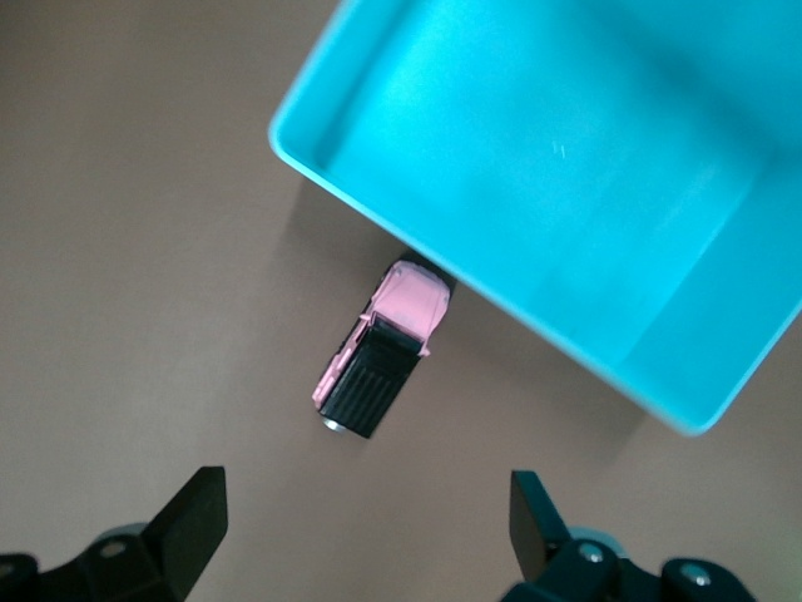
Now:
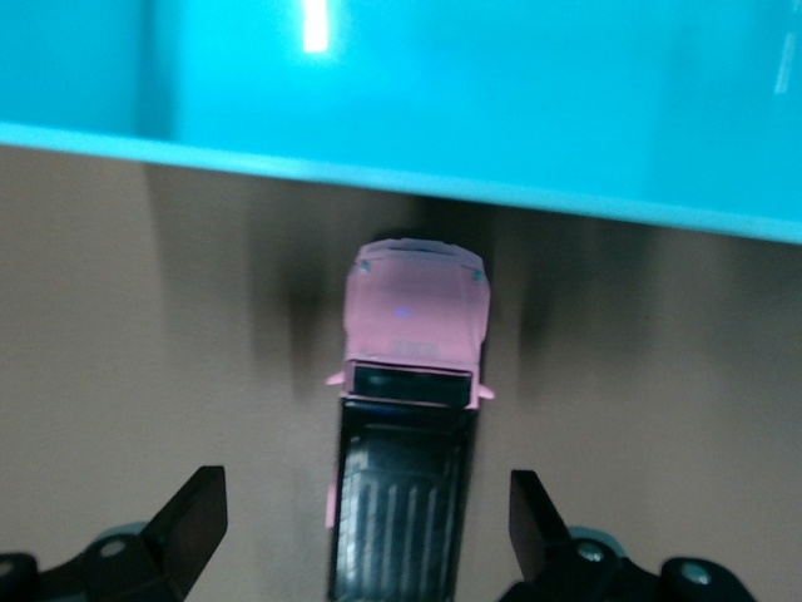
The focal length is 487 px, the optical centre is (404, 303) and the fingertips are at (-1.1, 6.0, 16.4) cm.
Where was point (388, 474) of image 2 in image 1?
[373, 366]
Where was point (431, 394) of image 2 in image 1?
[403, 341]
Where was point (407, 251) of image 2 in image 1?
[420, 273]
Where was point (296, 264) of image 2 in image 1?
[358, 250]
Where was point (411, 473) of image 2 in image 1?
[383, 370]
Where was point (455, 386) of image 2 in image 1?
[418, 343]
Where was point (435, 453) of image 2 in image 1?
[398, 368]
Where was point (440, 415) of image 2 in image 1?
[405, 351]
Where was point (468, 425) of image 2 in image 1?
[417, 362]
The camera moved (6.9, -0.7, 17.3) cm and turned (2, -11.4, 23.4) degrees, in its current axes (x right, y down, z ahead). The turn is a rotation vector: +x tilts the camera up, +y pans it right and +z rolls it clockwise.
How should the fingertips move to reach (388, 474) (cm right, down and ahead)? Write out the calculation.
In image 1: (373, 366)
Lens distortion: small
Without the rotation = (373, 366) rotated by (-2, 11.4, -23.4) degrees = (499, 371)
Disparity in x = 499 - 388 = 111 px
Pixels from centre = 499 - 404 = 95 px
Depth = (focal length * move right - pixels from centre * move ahead) / disparity = (487 * 6.9 - 95 * 17.3) / 111 = (3360.3 - 1643.5) / 111 = 1716.8 / 111 = 15.5 cm
Right of the camera = (x - centre x) * depth / focal length = (388 - 404) * 15.5 / 487 = -0.5 cm
Down from the camera = (y - centre y) * depth / focal length = (474 - 303) * 15.5 / 487 = 5.4 cm
Offset = (right, down, depth) - fingertips = (-0.5, 5.4, 15.5) - (-1.1, 6.0, 16.4) = (0.6, -0.6, -0.9) cm
Is that point where the fingertips would close? yes
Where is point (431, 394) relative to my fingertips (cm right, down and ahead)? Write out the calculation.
In image 1: (403, 341)
Lens distortion: small
Without the rotation = (403, 341) rotated by (-2, 11.4, -23.4) degrees = (518, 336)
Disparity in x = 518 - 431 = 87 px
Pixels from centre = 518 - 404 = 114 px
Depth = (focal length * move right - pixels from centre * move ahead) / disparity = (487 * 6.9 - 114 * 17.3) / 87 = (3360.3 - 1972.2) / 87 = 1388.1 / 87 = 16.0 cm
Right of the camera = (x - centre x) * depth / focal length = (431 - 404) * 16.0 / 487 = 0.9 cm
Down from the camera = (y - centre y) * depth / focal length = (394 - 303) * 16.0 / 487 = 3.0 cm
Offset = (right, down, depth) - fingertips = (0.9, 3.0, 16.0) - (-1.1, 6.0, 16.4) = (2.0, -3.0, -0.4) cm
Is that point where the fingertips would close? no
